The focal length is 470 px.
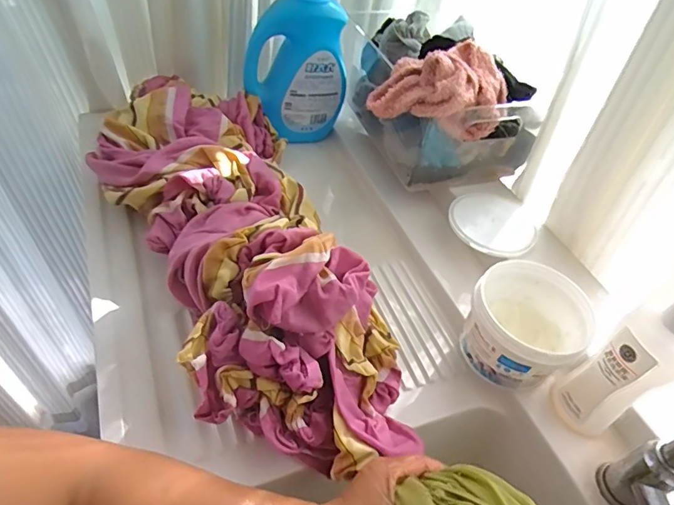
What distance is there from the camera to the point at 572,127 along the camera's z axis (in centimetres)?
62.5

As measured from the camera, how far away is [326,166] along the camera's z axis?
931mm

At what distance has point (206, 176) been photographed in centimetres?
57.4

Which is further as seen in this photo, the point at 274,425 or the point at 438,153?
the point at 438,153

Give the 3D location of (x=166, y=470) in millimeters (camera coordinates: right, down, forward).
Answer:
(-126, 160, 339)

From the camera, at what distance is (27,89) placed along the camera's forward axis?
2.495 ft

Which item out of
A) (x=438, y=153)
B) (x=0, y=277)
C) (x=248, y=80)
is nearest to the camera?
(x=438, y=153)

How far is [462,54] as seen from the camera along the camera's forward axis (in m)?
0.633

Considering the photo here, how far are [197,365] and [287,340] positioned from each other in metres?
0.093

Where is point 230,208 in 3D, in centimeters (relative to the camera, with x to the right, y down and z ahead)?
(-13.0, -5.3, 56.0)

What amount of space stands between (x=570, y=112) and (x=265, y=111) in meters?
0.460

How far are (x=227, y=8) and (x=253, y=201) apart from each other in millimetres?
410

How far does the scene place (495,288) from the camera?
56.7 centimetres

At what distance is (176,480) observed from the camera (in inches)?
13.25

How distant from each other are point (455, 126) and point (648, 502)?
460 millimetres

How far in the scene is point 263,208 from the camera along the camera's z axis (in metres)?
0.586

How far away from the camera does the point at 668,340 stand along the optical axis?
1.395ft

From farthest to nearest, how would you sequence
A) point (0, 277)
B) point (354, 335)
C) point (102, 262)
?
point (102, 262) → point (0, 277) → point (354, 335)

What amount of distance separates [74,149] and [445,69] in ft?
2.284

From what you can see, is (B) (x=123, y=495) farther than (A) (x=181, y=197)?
No

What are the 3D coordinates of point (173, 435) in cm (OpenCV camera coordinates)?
(-16.9, 18.8, 47.4)

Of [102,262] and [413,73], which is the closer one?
[413,73]

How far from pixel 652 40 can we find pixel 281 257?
0.415m
